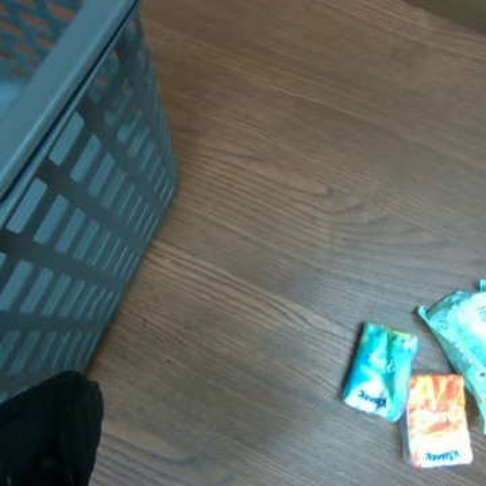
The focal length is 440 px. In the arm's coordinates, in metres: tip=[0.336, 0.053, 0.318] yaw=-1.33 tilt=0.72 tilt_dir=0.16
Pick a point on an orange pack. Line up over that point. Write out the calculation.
Orange pack: pixel (439, 436)
Where the gripper would land: (278, 370)
Error right in the image ≈ 0.138 m
Error up in the image ≈ -0.054 m
Image right, in the arm's axes = (cos(yaw), sin(yaw)) = (cos(-1.33), sin(-1.33)) = (0.238, -0.971)
Image up, in the arm's axes = (-sin(yaw), cos(yaw)) = (0.971, 0.238)
Move = error right × image right + error up × image up = 0.138 × (0.238, -0.971) + (-0.054) × (0.971, 0.238) = (-0.020, -0.147) m
New position = tip + move = (0.336, 0.053) + (-0.020, -0.147) = (0.316, -0.094) m
Length of the move = √((-0.020)² + (-0.147)²) = 0.148 m
Lined up before the move (within 0.02 m)? 0.148 ≥ 0.02, so no
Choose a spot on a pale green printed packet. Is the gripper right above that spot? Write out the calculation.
Pale green printed packet: pixel (466, 319)
Where the gripper would land: (278, 370)
Error right in the image ≈ 0.172 m
Error up in the image ≈ 0.047 m
Image right, in the arm's axes = (cos(yaw), sin(yaw)) = (cos(-1.33), sin(-1.33)) = (0.238, -0.971)
Image up, in the arm's axes = (-sin(yaw), cos(yaw)) = (0.971, 0.238)
Move = error right × image right + error up × image up = 0.172 × (0.238, -0.971) + 0.047 × (0.971, 0.238) = (0.087, -0.156) m
New position = tip + move = (0.336, 0.053) + (0.087, -0.156) = (0.423, -0.103) m
Length of the move = √(0.087² + (-0.156)²) = 0.179 m
Lined up (within 0.02 m)? 0.179 ≥ 0.02, so no
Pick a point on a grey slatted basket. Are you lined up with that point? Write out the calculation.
Grey slatted basket: pixel (24, 168)
Where the gripper would land: (278, 370)
Error right in the image ≈ -0.100 m
Error up in the image ≈ 0.077 m
Image right, in the arm's axes = (cos(yaw), sin(yaw)) = (cos(-1.33), sin(-1.33)) = (0.238, -0.971)
Image up, in the arm's axes = (-sin(yaw), cos(yaw)) = (0.971, 0.238)
Move = error right × image right + error up × image up = -0.100 × (0.238, -0.971) + 0.077 × (0.971, 0.238) = (0.051, 0.115) m
New position = tip + move = (0.336, 0.053) + (0.051, 0.115) = (0.387, 0.168) m
Length of the move = √(0.051² + 0.115²) = 0.126 m
Lined up (within 0.02 m)? 0.126 ≥ 0.02, so no
